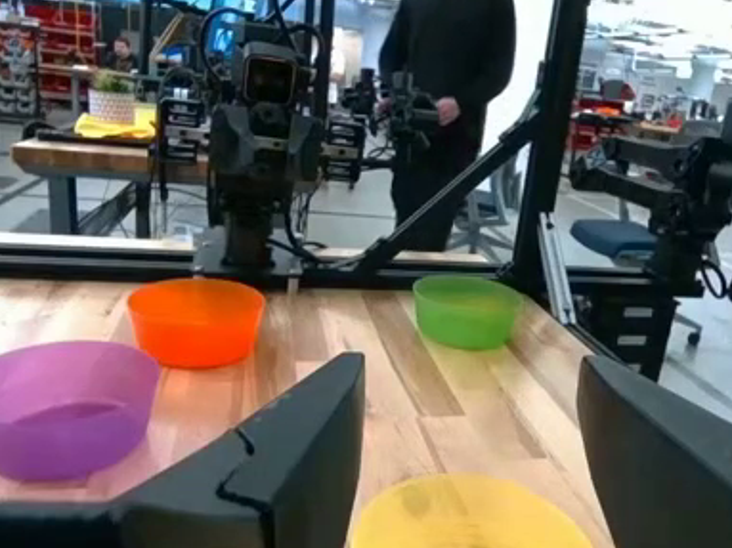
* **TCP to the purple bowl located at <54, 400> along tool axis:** 28.7cm.
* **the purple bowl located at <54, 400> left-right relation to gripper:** Left.
